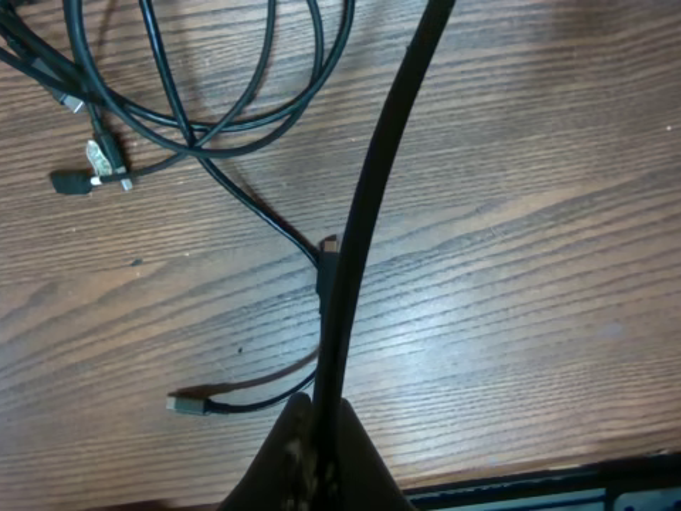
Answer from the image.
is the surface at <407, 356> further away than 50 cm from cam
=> No.
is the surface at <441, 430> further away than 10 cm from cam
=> Yes.
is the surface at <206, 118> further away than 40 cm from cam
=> No.
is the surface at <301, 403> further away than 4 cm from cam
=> Yes.
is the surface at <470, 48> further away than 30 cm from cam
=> No.
